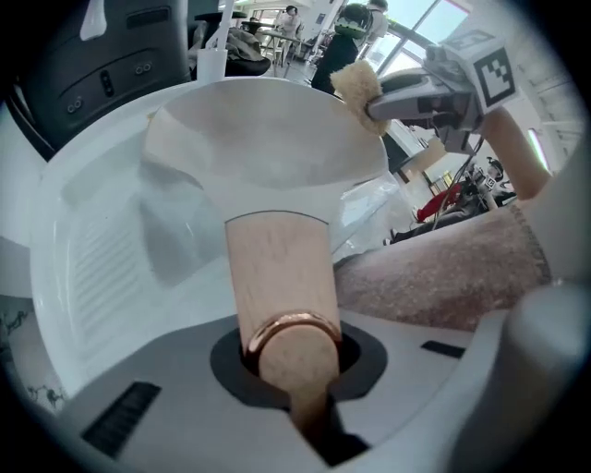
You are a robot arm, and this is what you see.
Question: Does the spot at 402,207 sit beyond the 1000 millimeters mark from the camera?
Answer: Yes

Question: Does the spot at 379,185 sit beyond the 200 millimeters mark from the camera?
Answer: Yes

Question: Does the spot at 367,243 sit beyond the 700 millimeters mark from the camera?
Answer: Yes

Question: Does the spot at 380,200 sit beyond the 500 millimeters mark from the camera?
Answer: No

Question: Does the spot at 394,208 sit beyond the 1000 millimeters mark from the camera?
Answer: Yes

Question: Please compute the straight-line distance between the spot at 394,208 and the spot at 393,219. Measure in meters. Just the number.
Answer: 0.227

